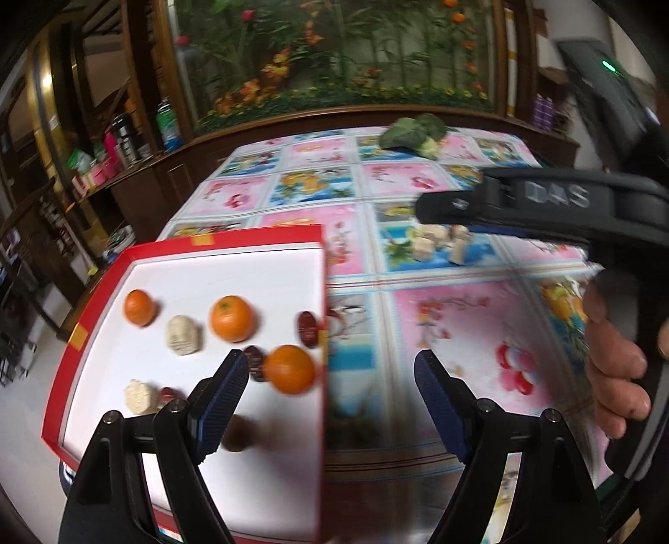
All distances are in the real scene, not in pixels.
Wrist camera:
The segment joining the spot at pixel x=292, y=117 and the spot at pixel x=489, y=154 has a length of 36.9 inches.
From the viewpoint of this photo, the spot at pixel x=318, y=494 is 4.1 inches away.
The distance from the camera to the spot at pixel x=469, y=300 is 7.5 inches.
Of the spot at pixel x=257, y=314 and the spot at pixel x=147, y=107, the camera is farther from the spot at pixel x=147, y=107.
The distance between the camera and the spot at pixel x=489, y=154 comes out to 17.2 inches.
